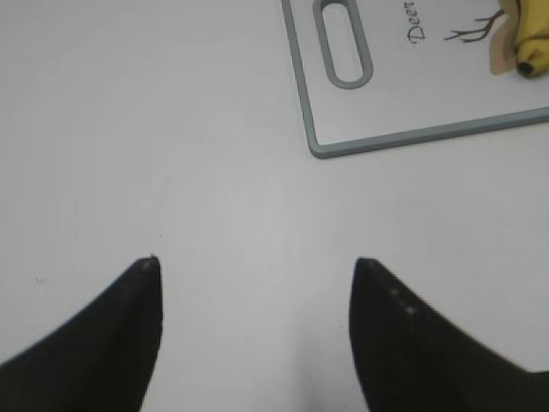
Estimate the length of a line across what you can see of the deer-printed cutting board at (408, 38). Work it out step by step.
Real span: about 19.0 cm
Opposite edges: (293, 58), (517, 21)
Apparent span = sqrt((517 - 293)^2 + (58 - 21)^2) = 227 px
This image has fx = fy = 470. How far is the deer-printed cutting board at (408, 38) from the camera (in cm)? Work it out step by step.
Depth = focal length * real span / apparent span = 470 * 19.0 / 227 = 39.3 cm
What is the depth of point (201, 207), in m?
0.396
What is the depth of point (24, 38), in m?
0.500
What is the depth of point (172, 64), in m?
0.454
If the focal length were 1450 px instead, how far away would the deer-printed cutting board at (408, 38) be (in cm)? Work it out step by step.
Depth = focal length * real span / apparent span = 1450 * 19.0 / 227 = 121.4 cm
